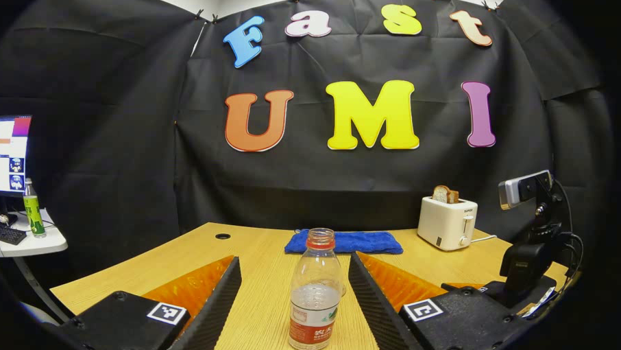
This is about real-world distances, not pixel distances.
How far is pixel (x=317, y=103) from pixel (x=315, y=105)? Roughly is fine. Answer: around 11 millimeters
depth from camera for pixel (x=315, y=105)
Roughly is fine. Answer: around 703 millimeters
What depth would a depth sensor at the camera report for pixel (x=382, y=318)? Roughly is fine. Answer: around 81 millimeters
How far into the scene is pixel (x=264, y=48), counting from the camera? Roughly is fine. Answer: around 766 millimeters
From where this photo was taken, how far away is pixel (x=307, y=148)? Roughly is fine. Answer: around 700 millimeters
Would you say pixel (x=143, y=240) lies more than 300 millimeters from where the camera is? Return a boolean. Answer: true
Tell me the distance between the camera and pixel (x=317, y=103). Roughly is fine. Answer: around 703 millimeters
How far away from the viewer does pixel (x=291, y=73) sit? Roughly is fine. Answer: around 734 millimeters
